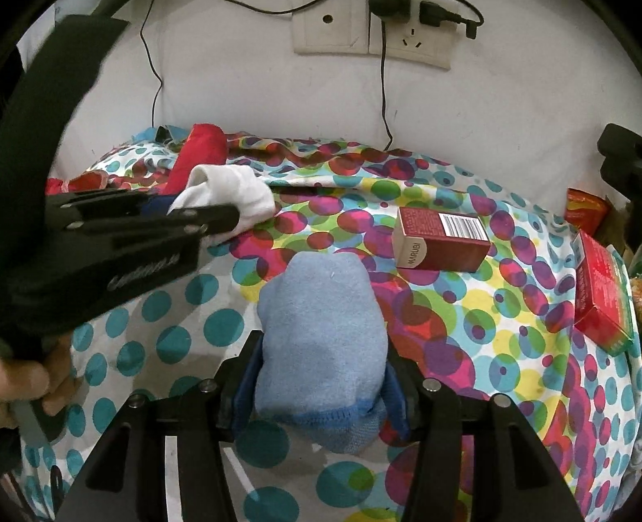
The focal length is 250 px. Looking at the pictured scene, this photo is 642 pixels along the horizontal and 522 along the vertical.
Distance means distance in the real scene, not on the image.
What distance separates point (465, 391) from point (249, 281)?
14.1 centimetres

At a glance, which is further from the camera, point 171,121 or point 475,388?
point 171,121

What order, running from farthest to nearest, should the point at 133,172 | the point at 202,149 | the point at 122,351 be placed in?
the point at 133,172, the point at 202,149, the point at 122,351

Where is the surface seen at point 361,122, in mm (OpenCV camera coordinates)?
(47, -160, 258)

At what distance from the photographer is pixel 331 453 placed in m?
0.088

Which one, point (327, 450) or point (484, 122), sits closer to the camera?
point (327, 450)

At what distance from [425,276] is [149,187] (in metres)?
0.303

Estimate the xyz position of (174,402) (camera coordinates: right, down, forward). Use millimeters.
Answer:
(-51, 48, 66)

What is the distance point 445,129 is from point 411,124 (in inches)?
1.55

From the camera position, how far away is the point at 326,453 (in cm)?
8.8

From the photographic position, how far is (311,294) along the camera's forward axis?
0.098 metres

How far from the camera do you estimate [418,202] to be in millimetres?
190

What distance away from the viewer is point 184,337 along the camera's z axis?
0.415ft

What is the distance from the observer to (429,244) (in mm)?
139

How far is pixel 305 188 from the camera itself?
0.720 feet

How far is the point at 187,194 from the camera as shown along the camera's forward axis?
0.142 metres

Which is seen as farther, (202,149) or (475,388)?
(202,149)

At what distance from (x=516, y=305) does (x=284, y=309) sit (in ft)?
0.510

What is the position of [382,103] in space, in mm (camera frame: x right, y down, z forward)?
(67, -172, 231)

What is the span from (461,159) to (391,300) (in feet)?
0.677

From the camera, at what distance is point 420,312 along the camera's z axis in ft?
0.447

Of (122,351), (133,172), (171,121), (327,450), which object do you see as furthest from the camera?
(171,121)

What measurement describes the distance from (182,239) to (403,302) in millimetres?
119
